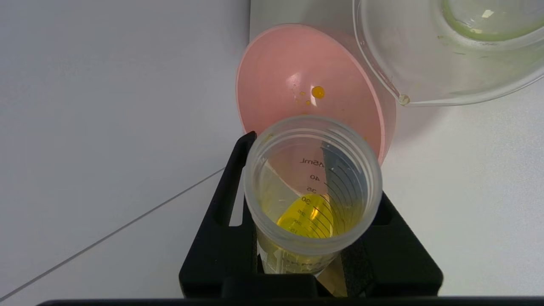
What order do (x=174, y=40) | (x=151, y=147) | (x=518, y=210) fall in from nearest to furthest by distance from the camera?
(x=518, y=210), (x=174, y=40), (x=151, y=147)

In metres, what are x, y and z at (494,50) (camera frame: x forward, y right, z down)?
(0.182, 0.151, -0.067)

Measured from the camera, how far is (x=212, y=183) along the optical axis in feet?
1.402

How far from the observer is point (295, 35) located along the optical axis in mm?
210

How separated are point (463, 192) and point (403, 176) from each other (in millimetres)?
51

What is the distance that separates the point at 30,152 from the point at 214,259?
0.233 m

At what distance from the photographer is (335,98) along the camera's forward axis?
0.886ft

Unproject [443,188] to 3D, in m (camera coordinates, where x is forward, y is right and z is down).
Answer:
(0.248, 0.158, 0.035)

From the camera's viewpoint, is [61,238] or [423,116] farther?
[61,238]

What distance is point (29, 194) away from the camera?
0.233m

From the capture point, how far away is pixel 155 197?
348 mm

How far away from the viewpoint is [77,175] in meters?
0.255

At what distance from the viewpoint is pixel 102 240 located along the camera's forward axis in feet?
1.042

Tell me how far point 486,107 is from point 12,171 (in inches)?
14.46

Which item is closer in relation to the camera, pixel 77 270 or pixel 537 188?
pixel 537 188

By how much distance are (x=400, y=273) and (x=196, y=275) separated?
1.91 inches

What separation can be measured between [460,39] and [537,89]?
2.27 inches

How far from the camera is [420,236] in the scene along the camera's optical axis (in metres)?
0.286

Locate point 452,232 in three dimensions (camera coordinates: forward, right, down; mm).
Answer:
(259, 175, 78)

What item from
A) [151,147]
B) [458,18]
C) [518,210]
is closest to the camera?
[458,18]

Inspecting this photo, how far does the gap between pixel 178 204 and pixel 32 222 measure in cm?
16.7

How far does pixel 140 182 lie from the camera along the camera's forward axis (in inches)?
12.52

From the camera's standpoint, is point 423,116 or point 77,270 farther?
point 77,270
